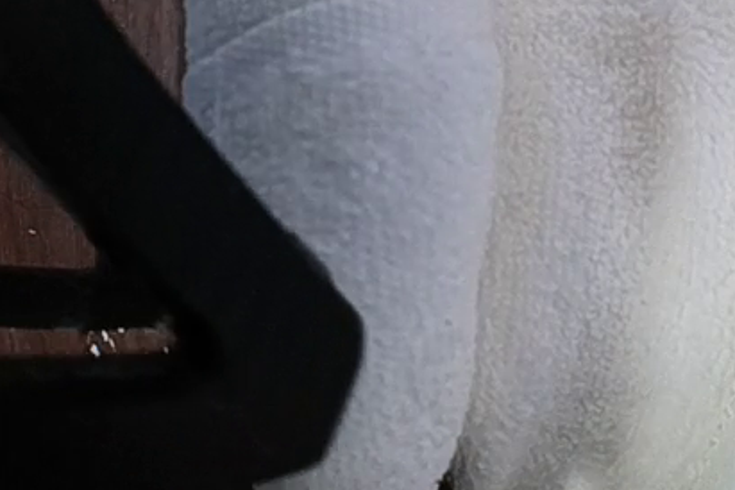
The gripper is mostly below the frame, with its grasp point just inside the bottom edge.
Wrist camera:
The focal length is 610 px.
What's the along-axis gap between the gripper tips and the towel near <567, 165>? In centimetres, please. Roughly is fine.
1 centimetre
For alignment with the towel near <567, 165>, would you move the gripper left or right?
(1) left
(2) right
(2) right
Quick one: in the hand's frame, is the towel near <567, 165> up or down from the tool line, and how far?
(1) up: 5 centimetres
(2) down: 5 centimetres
(1) up: 5 centimetres
